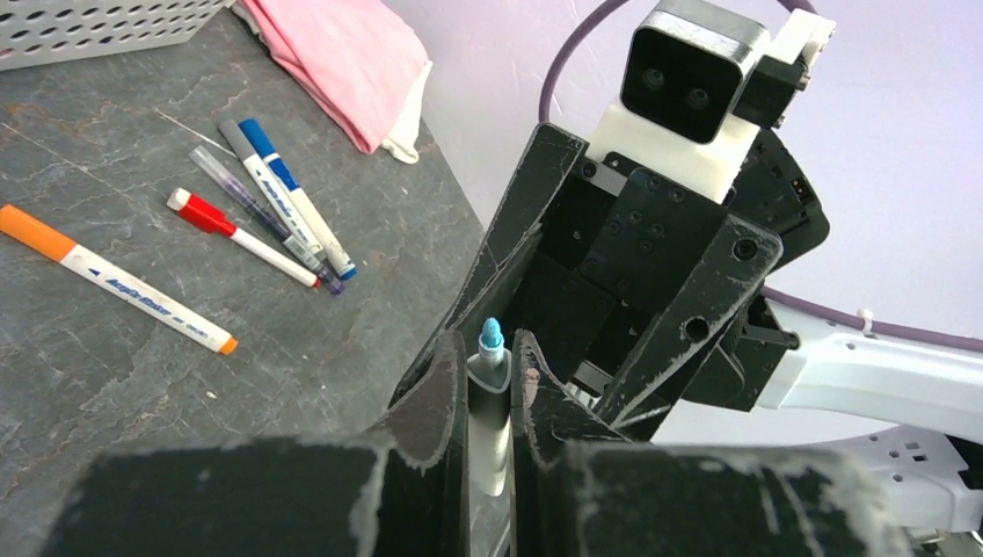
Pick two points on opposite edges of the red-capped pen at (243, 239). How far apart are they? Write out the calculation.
Actual span ≈ 10.9 cm
Endpoints: (171, 195), (317, 285)
Apparent span = √((317 - 171)² + (285 - 195)²) = 172 px
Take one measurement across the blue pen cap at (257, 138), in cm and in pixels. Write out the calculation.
Actual span ≈ 3.0 cm
Endpoints: (245, 120), (269, 155)
Apparent span = √((269 - 245)² + (155 - 120)²) = 42 px
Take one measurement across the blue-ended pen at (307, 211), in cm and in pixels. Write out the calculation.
Actual span ≈ 14.2 cm
Endpoints: (245, 120), (351, 276)
Apparent span = √((351 - 245)² + (276 - 120)²) = 189 px
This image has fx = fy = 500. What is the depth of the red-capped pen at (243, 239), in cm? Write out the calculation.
Depth = focal length × actual span / apparent span = 500 × 10.9 / 172 = 31.7 cm
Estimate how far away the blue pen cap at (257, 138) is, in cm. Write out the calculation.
Depth = focal length × actual span / apparent span = 500 × 3.0 / 42 = 35.7 cm
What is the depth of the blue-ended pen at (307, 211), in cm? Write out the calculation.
Depth = focal length × actual span / apparent span = 500 × 14.2 / 189 = 37.6 cm
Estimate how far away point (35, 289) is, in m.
0.23
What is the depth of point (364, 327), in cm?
41.0
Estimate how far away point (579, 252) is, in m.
0.21
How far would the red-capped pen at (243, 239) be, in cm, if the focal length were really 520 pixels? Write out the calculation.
Depth = focal length × actual span / apparent span = 520 × 10.9 / 172 = 33.0 cm
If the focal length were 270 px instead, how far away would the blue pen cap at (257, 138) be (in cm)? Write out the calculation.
Depth = focal length × actual span / apparent span = 270 × 3.0 / 42 = 19.3 cm
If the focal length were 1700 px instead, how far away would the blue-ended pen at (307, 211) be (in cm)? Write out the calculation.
Depth = focal length × actual span / apparent span = 1700 × 14.2 / 189 = 127.7 cm
